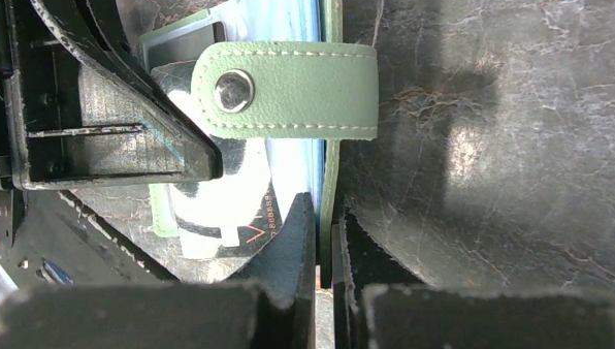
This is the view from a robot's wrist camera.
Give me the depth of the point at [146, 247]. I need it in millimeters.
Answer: approx. 262 millimeters
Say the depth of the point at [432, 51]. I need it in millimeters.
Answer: approx. 134 millimeters
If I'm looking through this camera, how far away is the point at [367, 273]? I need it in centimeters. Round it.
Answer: approx. 8 centimeters
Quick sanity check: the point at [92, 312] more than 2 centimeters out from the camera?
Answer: yes
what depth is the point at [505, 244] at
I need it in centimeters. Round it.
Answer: approx. 13 centimeters
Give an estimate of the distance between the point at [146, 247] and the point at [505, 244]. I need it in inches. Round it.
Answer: approx. 8 inches
